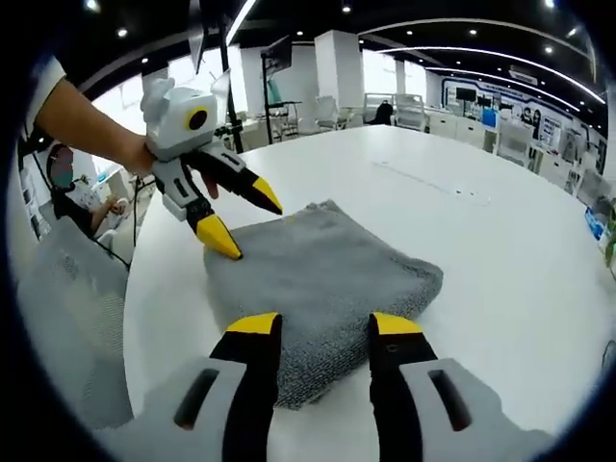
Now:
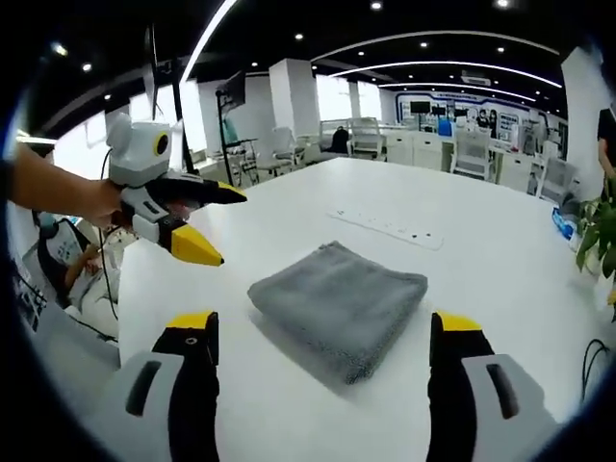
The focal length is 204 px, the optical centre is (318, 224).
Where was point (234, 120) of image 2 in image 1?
[278, 82]
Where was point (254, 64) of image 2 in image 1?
[299, 33]
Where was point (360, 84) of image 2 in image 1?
[407, 63]
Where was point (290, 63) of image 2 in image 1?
[336, 34]
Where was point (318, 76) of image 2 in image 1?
[364, 50]
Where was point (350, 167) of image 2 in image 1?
[391, 133]
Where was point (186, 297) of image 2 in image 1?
hidden
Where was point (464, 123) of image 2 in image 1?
[508, 116]
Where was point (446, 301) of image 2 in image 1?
[487, 251]
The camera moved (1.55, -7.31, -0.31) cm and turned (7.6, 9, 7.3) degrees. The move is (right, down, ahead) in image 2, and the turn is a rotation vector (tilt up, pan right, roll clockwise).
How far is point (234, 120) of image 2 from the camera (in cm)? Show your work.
Same point in image 1: (278, 82)
Lens distortion: too large to triangulate
Estimated depth ~ 396.0 cm
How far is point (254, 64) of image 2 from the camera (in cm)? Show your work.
Same point in image 1: (299, 33)
Lens distortion: too large to triangulate
Estimated depth ~ 350.2 cm
